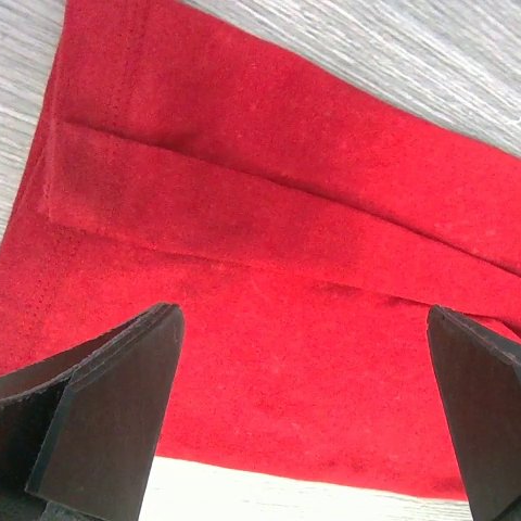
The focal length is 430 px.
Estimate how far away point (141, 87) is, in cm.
16.2
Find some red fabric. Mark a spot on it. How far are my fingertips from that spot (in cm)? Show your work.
Where the fingertips would meet: at (304, 315), depth ≈ 14.9 cm
Red fabric: at (210, 176), depth ≈ 17.8 cm
Ahead = object depth − fingertip depth = 17.8 − 14.9 = 2.9 cm
Right of the fingertips ≈ -4.0 cm
Down from the fingertips ≈ -5.4 cm
Total distance = √(ahead² + right² + down²) = √(2.9² + (-4.0)² + (-5.4)²) = 7.3 cm
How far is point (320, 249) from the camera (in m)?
0.204
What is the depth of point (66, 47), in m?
0.149
